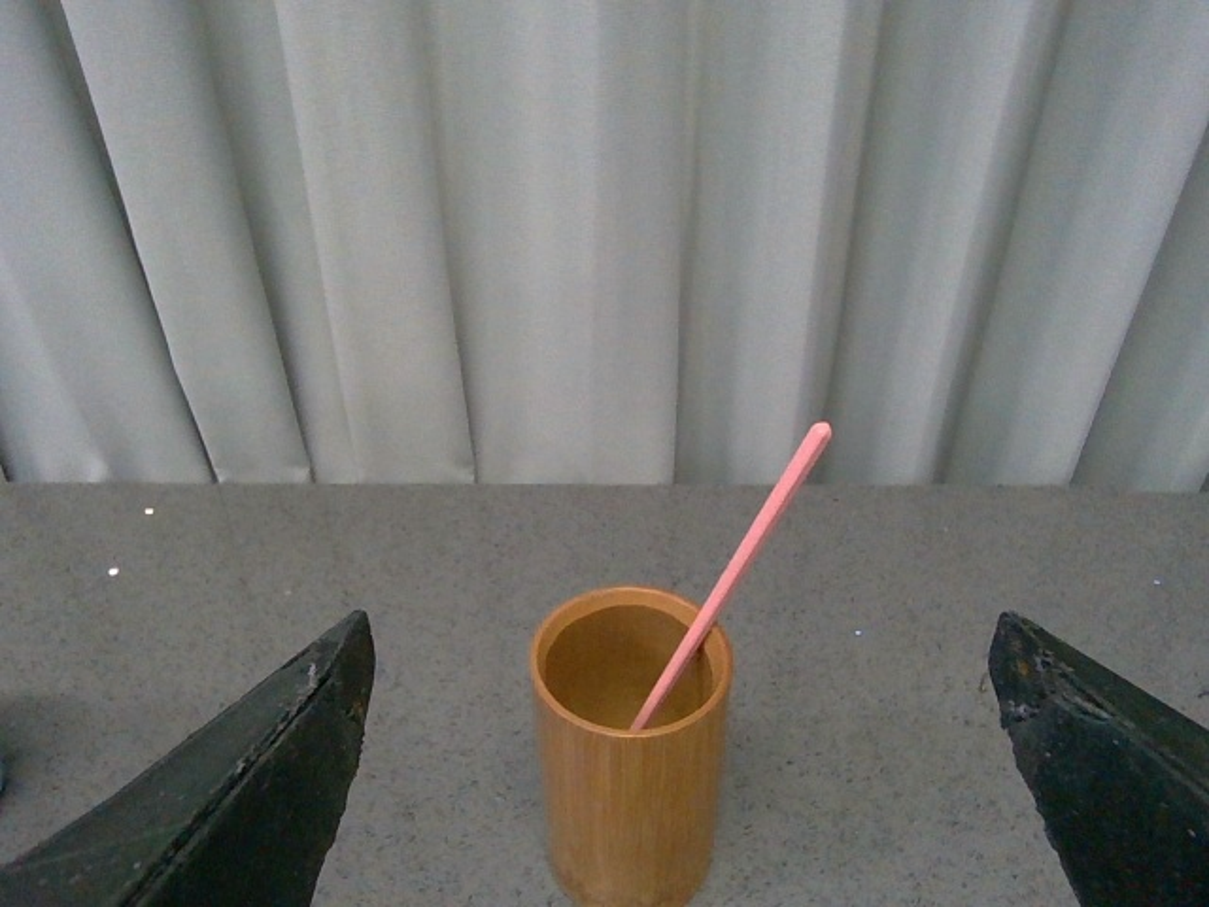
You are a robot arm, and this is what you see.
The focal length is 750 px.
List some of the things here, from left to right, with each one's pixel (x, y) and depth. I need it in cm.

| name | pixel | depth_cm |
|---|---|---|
| white curtain | [280, 240] | 55.3 |
| brown cup | [630, 815] | 28.9 |

